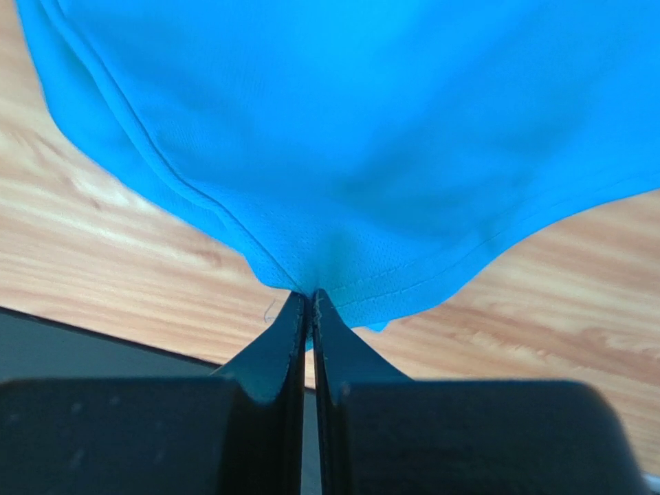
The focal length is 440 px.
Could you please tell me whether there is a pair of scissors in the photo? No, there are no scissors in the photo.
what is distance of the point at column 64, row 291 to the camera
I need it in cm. 21.6 centimetres.
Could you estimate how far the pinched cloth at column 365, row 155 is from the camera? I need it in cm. 19.1 centimetres.
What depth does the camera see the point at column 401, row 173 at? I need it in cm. 19.3 centimetres.
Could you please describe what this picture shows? A dark gripper is pinching the edge of a bright blue cloth above a light wood-grain surface.
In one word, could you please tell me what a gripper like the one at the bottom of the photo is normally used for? Grasping
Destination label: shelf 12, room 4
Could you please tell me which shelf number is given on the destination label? The label gives shelf 12.
